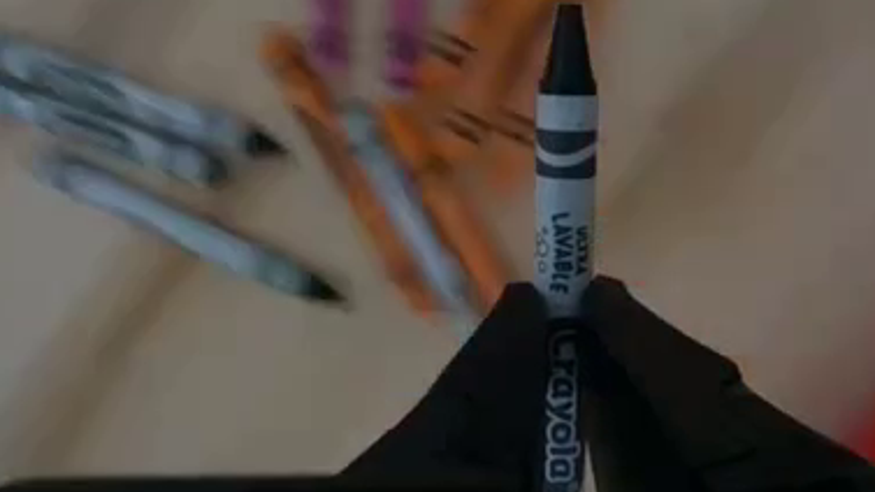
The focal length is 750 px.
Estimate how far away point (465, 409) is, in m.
0.066
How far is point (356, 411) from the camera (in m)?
0.209
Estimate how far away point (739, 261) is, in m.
0.196
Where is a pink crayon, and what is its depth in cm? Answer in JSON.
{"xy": [407, 8], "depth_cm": 18.6}
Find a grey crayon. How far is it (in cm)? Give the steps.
Pixel: (242, 256)
Opposite edges: (38, 160), (339, 301)
Span in pixels = sqrt((339 - 38)^2 + (301 - 160)^2) = 332 px
Actual span ≈ 9.0 cm
Depth = focal length * actual span / span in pixels = 750 * 9.0 / 332 = 20.3 cm
